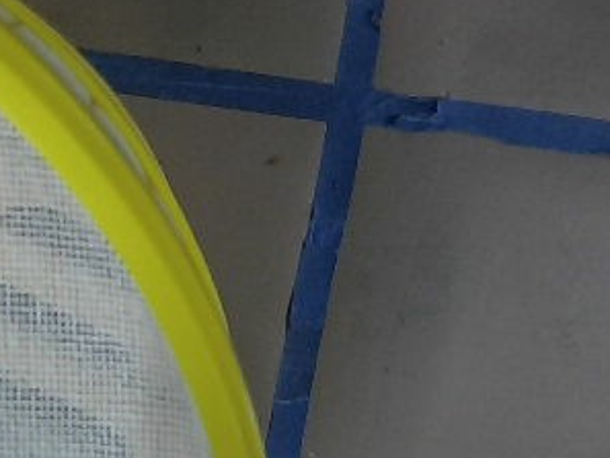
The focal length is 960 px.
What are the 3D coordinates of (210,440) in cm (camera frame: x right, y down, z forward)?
(-1.3, 3.0, 13.4)

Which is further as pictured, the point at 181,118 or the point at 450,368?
the point at 450,368

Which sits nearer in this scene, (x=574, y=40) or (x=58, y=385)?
(x=58, y=385)

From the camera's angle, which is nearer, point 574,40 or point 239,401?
point 239,401

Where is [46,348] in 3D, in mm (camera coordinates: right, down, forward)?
(-43, 20, 157)

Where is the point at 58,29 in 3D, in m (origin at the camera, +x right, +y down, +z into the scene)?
(-0.061, -0.050, 0.232)

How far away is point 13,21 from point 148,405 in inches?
2.58

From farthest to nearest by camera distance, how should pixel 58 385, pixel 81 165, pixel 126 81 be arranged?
pixel 126 81
pixel 58 385
pixel 81 165

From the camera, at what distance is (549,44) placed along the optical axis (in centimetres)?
25.8

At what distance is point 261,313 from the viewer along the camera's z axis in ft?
0.853

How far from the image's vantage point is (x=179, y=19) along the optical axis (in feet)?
0.778

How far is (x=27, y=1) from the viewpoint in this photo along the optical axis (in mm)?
229

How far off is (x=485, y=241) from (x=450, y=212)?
1.3 cm

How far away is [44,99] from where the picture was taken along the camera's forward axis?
0.393ft

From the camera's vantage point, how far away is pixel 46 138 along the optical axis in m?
0.120

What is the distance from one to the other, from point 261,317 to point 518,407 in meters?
0.080

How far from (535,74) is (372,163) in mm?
48

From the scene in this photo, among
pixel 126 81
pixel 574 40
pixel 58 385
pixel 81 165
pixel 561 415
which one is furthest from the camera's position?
pixel 561 415

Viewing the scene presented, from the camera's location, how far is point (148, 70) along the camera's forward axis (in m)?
0.239

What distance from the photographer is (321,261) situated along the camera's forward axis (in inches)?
10.23

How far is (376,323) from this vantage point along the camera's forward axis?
26.7 cm

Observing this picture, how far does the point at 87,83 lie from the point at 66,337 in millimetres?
45
